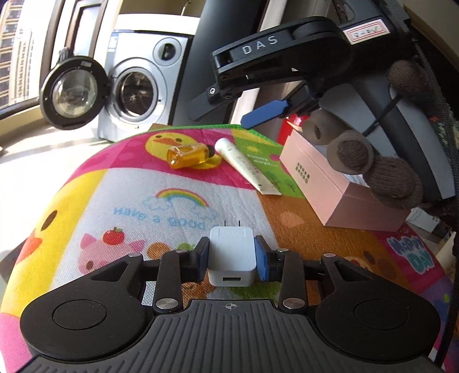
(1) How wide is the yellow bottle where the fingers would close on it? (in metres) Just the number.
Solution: 0.029
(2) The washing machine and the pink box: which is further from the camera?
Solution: washing machine
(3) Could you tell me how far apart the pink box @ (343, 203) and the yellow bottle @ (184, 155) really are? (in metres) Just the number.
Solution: 0.207
